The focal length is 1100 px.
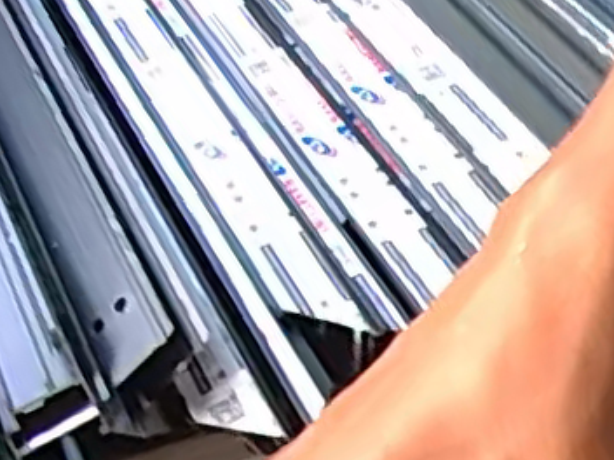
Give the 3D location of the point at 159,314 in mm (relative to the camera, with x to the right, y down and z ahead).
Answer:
(-89, 51, 668)

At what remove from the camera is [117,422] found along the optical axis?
0.678 m

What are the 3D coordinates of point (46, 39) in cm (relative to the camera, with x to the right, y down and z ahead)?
(-22.2, -16.2, 92.2)

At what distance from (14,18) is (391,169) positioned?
365 millimetres

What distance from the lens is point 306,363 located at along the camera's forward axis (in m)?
0.720

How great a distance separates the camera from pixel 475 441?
0.789 ft

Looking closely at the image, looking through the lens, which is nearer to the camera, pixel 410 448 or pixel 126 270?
pixel 410 448

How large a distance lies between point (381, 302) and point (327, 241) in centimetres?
7.1

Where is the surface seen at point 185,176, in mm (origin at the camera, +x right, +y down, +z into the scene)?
(-89, -39, 804)

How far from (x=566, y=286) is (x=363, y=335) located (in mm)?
479

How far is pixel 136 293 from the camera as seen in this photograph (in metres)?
0.687

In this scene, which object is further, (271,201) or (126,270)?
(271,201)

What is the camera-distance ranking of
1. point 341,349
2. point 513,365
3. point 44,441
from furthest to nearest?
point 341,349, point 44,441, point 513,365

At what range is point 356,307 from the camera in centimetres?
72.7

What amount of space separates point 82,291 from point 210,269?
0.087 metres

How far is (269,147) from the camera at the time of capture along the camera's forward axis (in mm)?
832

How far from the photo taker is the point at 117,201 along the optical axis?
30.66 inches

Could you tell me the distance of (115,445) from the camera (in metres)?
0.687

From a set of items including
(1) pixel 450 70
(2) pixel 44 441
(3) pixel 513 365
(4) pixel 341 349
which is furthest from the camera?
(1) pixel 450 70

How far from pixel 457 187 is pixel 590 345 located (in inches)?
21.91

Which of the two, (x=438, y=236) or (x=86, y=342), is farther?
(x=438, y=236)

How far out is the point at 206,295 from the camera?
71.5cm

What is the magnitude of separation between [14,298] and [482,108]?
1.201 feet
